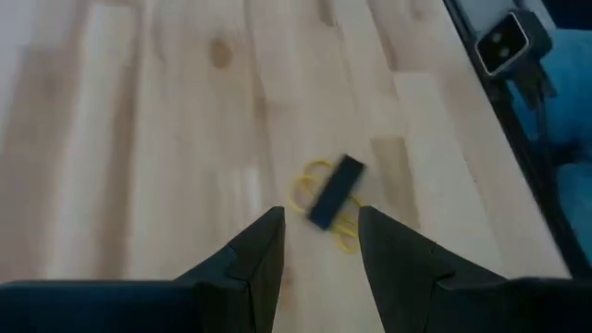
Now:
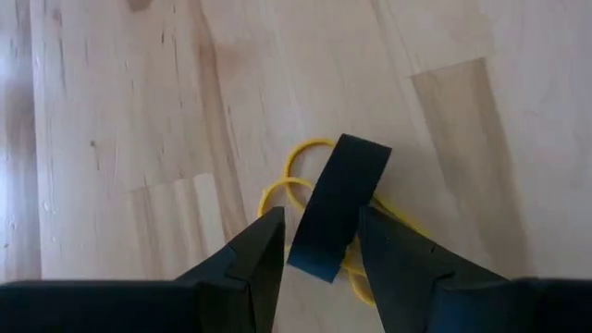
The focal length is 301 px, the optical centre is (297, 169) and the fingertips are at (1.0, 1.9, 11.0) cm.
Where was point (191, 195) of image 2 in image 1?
[243, 180]
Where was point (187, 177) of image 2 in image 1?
[240, 168]
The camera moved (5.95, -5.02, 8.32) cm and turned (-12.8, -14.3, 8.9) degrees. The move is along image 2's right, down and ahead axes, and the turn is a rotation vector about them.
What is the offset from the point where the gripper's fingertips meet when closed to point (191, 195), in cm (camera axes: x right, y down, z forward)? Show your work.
Match in image 1: (243, 180)
Lens distortion: small
Corrected for the turn = (243, 180) rotated by (12.8, 14.3, -8.9) degrees = (316, 115)
Parallax in x = 316 − 191 = 125 px
Pixels from centre = 316 − 297 = 19 px
Depth = (focal length × move right − pixels from centre × move ahead) ÷ parallax = (301 × 5.95 − 19 × 8.32) ÷ 125 = (1790.95 − 158.08) ÷ 125 = 1632.87 ÷ 125 = 13.1 cm
Right of the camera = (x − centre x) × depth ÷ focal length = (191 − 297) × 13.1 ÷ 301 = -4.6 cm
Down from the camera = (y − centre y) × depth ÷ focal length = (195 − 169) × 13.1 ÷ 301 = 1.1 cm
Offset = (right, down, depth) − fingertips = (-4.6, 1.1, 13.1) − (1.0, 1.9, 11.0) = (-5.6, -0.8, 2.1) cm
Is that point where the fingertips would close? no
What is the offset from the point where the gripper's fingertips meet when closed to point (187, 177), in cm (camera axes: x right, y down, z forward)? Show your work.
Match in image 1: (240, 168)
Lens distortion: small
Corrected for the turn = (240, 168) rotated by (12.8, 14.3, -8.9) degrees = (311, 103)
Parallax in x = 311 − 187 = 124 px
Pixels from centre = 311 − 297 = 14 px
Depth = (focal length × move right − pixels from centre × move ahead) ÷ parallax = (301 × 5.95 − 14 × 8.32) ÷ 124 = (1790.95 − 116.48) ÷ 124 = 1674.47 ÷ 124 = 13.5 cm
Right of the camera = (x − centre x) × depth ÷ focal length = (187 − 297) × 13.5 ÷ 301 = -4.9 cm
Down from the camera = (y − centre y) × depth ÷ focal length = (177 − 169) × 13.5 ÷ 301 = 0.4 cm
Offset = (right, down, depth) − fingertips = (-4.9, 0.4, 13.5) − (1.0, 1.9, 11.0) = (-5.9, -1.5, 2.5) cm
Is that point where the fingertips would close? no
